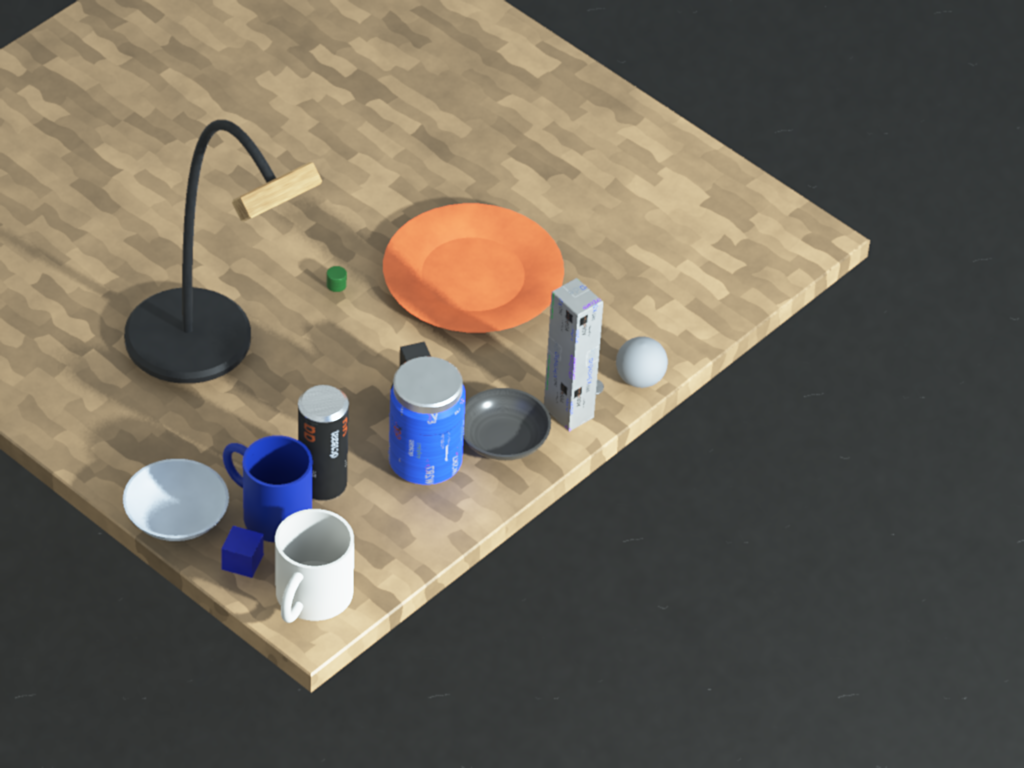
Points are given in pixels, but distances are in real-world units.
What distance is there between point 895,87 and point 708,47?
0.28m

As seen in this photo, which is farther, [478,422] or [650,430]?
[650,430]

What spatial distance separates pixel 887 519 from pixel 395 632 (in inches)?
26.67

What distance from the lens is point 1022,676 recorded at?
5.10m

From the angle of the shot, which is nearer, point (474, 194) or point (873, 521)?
point (474, 194)

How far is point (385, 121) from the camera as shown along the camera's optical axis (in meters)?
4.71

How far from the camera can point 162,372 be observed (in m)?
4.41

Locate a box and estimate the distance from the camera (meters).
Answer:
(573, 354), 4.302 meters

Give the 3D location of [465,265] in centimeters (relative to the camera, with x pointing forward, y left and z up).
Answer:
(455.3, 5.3, 13.4)

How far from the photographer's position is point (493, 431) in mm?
4381

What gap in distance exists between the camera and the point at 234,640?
200.45 inches

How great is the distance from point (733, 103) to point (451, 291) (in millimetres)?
1377

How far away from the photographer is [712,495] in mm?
5292

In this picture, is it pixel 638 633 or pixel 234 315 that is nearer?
pixel 234 315

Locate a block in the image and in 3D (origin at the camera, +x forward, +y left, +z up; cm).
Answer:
(242, 551), at (421.0, 28.3, -17.6)

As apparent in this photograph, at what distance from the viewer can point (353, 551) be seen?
4172 mm

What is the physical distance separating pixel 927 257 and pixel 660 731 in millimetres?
938

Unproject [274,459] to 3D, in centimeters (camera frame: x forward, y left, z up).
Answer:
(427.2, 25.3, -8.0)

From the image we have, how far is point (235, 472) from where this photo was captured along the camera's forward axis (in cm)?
428.8
